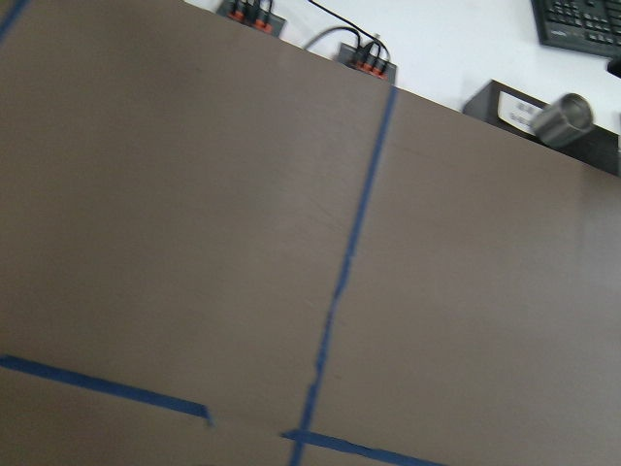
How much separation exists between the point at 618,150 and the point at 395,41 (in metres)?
0.363

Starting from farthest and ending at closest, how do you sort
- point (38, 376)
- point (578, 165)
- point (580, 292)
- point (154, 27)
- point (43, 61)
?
point (578, 165) > point (580, 292) > point (154, 27) > point (43, 61) > point (38, 376)

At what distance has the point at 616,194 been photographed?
585 mm

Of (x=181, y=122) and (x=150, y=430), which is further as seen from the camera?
(x=181, y=122)

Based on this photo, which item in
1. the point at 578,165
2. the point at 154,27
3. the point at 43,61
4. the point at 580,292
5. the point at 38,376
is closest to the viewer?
the point at 38,376

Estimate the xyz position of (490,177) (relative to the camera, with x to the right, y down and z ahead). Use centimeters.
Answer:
(21.6, -6.5, 53.8)

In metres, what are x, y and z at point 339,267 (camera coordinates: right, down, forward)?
(0.029, 0.037, 0.456)

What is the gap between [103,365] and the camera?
1.232ft

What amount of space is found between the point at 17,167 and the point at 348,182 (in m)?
0.316

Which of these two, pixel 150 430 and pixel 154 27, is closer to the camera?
pixel 150 430

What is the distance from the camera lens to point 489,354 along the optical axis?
47.2cm

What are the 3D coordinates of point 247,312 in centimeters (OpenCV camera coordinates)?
(-5.9, 7.6, 41.9)

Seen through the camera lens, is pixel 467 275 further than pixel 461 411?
Yes

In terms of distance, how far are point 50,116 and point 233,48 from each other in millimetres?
199

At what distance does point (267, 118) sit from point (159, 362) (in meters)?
0.266

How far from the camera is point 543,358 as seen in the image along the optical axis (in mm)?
488

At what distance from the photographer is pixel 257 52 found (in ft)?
1.647

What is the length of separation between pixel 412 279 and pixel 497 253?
11.3 centimetres

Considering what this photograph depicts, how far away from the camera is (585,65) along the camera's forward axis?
31.37 inches

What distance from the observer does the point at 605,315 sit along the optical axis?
0.526 metres

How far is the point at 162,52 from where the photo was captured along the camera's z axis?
1.544 feet

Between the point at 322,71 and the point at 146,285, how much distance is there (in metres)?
0.307

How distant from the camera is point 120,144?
0.432m
